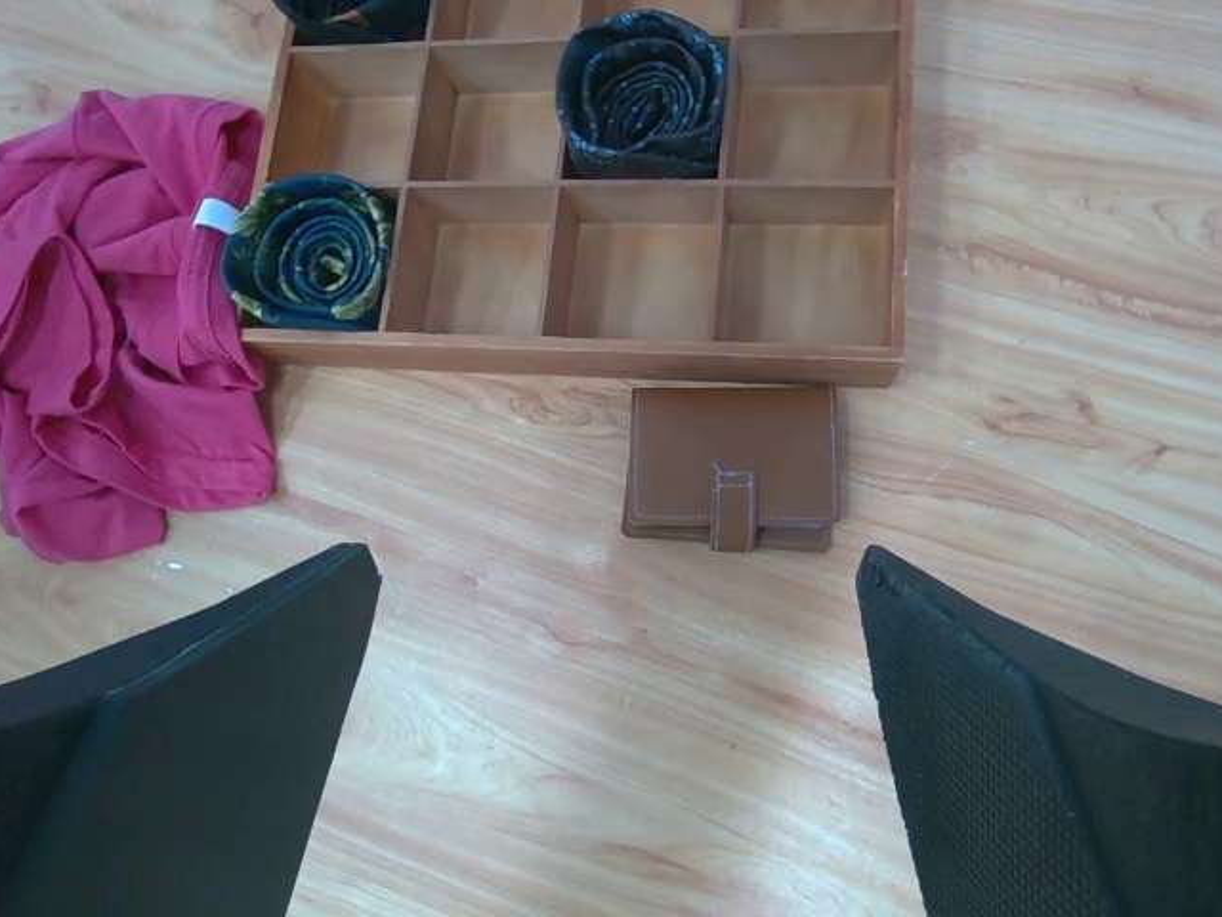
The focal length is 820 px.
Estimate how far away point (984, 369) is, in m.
0.41
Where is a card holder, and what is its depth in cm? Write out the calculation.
Location: (734, 447)
Opposite edges: (629, 469), (837, 469)
Size in pixels = 837 − 629 = 208 px
Real size ≈ 10.2 cm
Depth = focal length × real size ÷ size in pixels = 820 × 10.2 ÷ 208 = 40.2 cm
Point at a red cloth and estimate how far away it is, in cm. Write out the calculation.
Location: (77, 314)
Opposite edges: (76, 106), (95, 558)
Size in pixels = √((95 − 76)² + (558 − 106)²) = 452 px
Real size ≈ 26.9 cm
Depth = focal length × real size ÷ size in pixels = 820 × 26.9 ÷ 452 = 48.8 cm
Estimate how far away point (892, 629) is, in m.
0.13
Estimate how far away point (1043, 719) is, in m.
0.08
